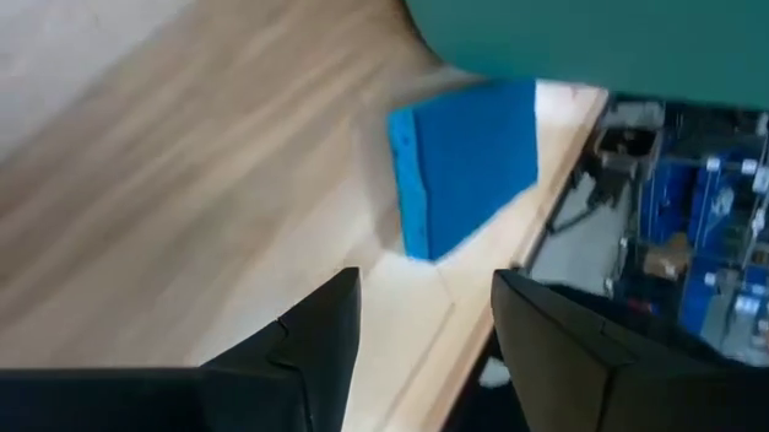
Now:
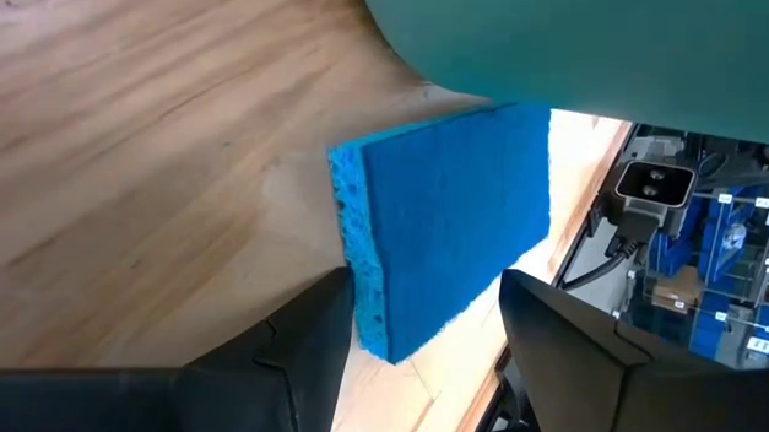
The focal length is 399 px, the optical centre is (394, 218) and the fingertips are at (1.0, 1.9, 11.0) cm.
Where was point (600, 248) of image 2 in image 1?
[582, 198]
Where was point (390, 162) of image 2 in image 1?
[431, 121]
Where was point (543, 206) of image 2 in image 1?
[532, 157]
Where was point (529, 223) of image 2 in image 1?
[521, 169]
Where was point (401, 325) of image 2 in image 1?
[437, 234]
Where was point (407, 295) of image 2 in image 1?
[442, 213]
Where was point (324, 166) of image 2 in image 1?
[381, 127]
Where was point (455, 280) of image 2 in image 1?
[473, 207]
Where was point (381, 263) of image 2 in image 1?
[425, 189]
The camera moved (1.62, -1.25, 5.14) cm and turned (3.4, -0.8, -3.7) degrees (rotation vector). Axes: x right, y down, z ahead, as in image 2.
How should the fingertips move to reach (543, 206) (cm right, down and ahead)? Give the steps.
Match in image 1: (532, 157)
Lens distortion: small, but the parallax is too slight for a reliable depth
Depth ≈ 16.4 cm
Right of the camera = (x - centre x) * depth / focal length = (543 - 394) * 16.4 / 399 = 6.1 cm
Down from the camera = (y - centre y) * depth / focal length = (206 - 218) * 16.4 / 399 = -0.5 cm
From the fingertips = (right, down, depth) - fingertips = (6.1, -0.5, 16.4) - (1.0, 1.9, 11.0) = (5.1, -2.4, 5.4) cm
Would closing now pinch that exact spot? no
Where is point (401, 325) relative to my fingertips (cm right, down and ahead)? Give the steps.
Match in image 1: (437, 234)
Lens distortion: small
With the camera's turn undone = (437, 234) rotated by (-3.4, 0.8, 3.7) degrees = (441, 261)
Disparity in y = 261 - 325 = -64 px
Pixels from centre = 261 - 218 = 43 px
Depth = (focal length * move down - pixels from centre * move ahead) / disparity = (399 * (-1.25) - 43 * 5.14) / (-64) = (-498.75 - 221.02) / (-64) = -719.77 / (-64) = 11.2 cm
Right of the camera = (x - centre x) * depth / focal length = (401 - 394) * 11.2 / 399 = 0.2 cm
Down from the camera = (y - centre y) * depth / focal length = (325 - 218) * 11.2 / 399 = 3.0 cm
From the fingertips = (right, down, depth) - fingertips = (0.2, 3.0, 11.2) - (1.0, 1.9, 11.0) = (-0.8, 1.1, 0.2) cm
Would closing now pinch that exact spot? maybe
